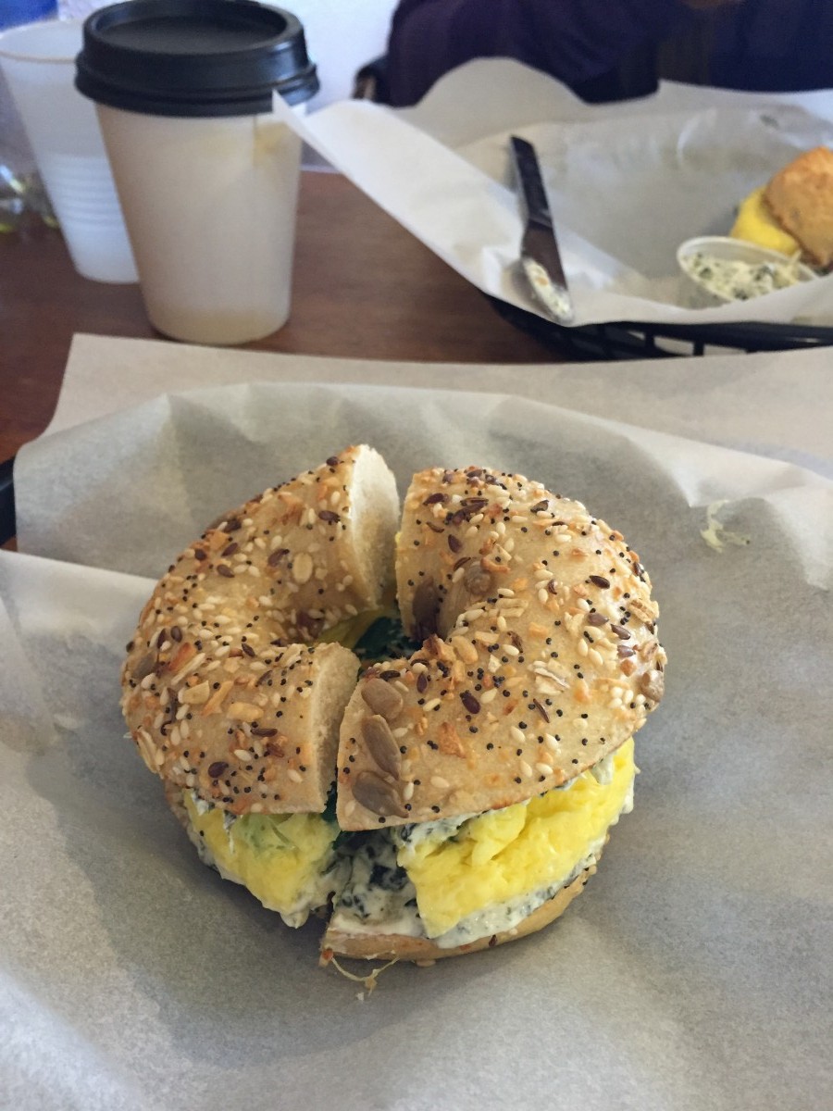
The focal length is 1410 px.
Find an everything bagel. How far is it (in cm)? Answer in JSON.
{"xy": [411, 731], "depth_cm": 29.2}
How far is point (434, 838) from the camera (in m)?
0.296
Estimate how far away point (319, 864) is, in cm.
30.6
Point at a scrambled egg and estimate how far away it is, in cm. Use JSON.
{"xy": [513, 848], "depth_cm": 30.1}
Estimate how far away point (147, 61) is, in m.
0.380
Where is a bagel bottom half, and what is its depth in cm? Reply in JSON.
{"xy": [418, 867], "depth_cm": 29.6}
